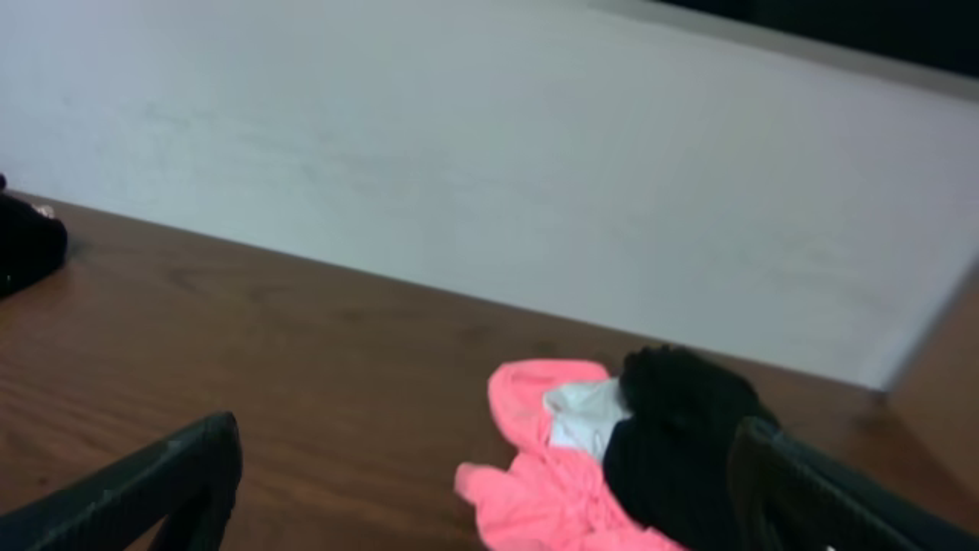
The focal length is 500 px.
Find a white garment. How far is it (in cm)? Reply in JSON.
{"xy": [586, 407], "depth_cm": 44.3}
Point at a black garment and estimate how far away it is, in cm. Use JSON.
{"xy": [692, 400], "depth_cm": 39.8}
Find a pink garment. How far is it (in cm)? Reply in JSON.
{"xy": [548, 510], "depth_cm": 35.1}
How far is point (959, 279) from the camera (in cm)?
58.5
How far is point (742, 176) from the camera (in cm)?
55.8
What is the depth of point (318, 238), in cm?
63.4
